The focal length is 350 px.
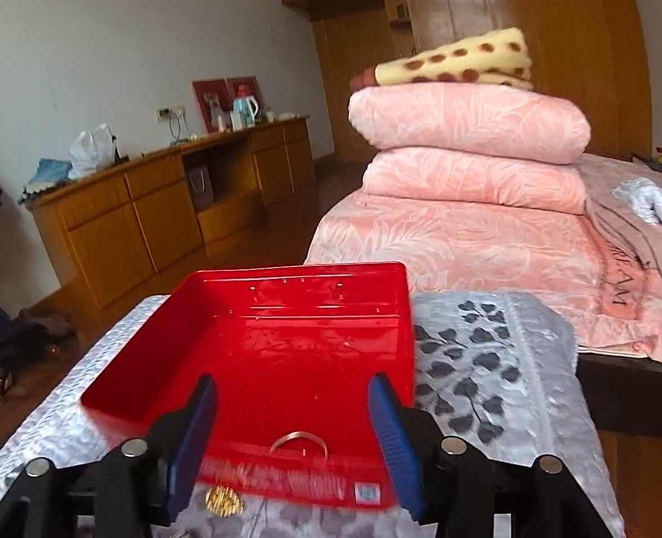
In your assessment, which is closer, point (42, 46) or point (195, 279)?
point (195, 279)

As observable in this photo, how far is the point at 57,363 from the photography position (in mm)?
1123

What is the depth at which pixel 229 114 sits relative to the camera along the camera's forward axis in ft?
7.108

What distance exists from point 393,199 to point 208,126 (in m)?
2.041

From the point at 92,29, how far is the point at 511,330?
8.193ft

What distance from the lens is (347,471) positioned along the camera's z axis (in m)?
0.161

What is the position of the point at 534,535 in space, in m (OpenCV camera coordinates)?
(0.046, 0.055, 0.048)

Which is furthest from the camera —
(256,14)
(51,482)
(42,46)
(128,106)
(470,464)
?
(256,14)

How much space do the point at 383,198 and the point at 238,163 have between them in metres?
1.626

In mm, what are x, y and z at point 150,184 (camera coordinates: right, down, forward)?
(-900, -441, 1553)

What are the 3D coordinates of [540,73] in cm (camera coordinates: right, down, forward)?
(190.2, -174.0, 229.8)

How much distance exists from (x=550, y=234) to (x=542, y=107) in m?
0.310

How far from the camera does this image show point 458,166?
810 millimetres

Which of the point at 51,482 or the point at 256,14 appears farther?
the point at 256,14

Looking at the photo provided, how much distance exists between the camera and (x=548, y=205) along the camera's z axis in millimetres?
744

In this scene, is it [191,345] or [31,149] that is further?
[31,149]

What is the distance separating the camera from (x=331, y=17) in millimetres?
3308

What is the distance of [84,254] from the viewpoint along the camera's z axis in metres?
1.274

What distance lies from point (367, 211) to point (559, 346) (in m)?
0.635

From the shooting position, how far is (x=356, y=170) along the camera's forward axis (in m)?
3.501

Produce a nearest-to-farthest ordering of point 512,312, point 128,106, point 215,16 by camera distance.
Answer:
point 512,312 < point 128,106 < point 215,16

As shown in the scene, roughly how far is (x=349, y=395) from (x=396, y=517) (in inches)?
4.75

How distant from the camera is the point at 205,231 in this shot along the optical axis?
75.16 inches
